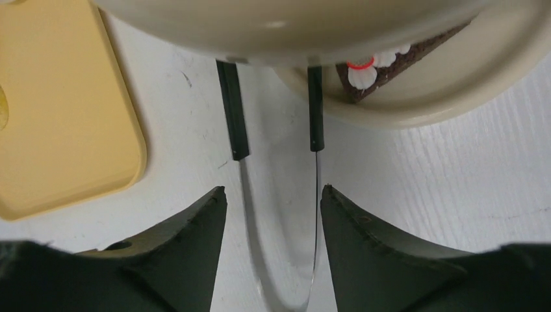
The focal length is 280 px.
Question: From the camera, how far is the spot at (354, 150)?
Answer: Roughly 0.182 meters from the viewpoint.

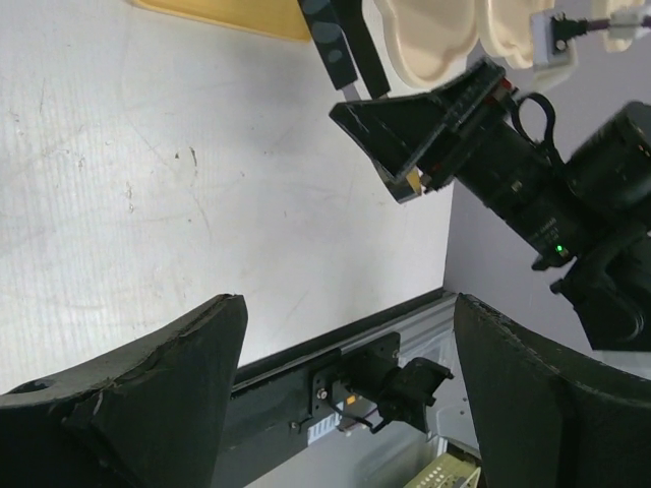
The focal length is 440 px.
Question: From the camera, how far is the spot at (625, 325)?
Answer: Roughly 0.288 meters from the viewpoint.

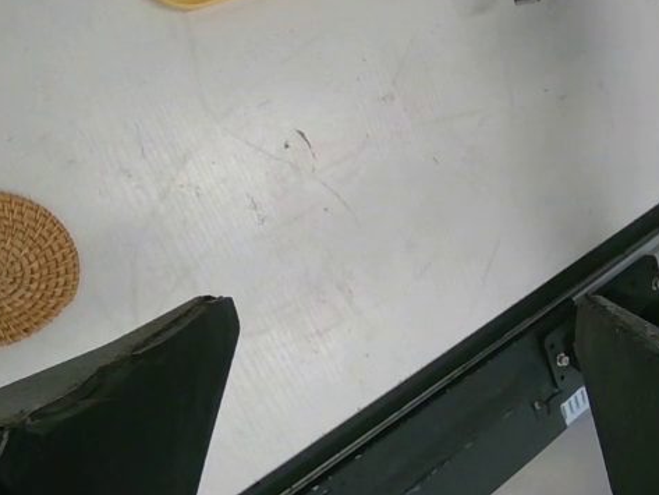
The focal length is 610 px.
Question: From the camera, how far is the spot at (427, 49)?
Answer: Roughly 0.527 meters from the viewpoint.

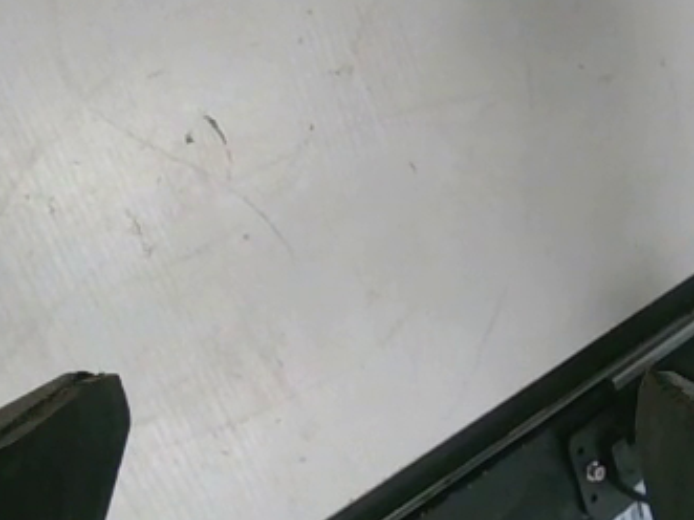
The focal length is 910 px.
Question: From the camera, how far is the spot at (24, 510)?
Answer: Roughly 0.112 meters from the viewpoint.

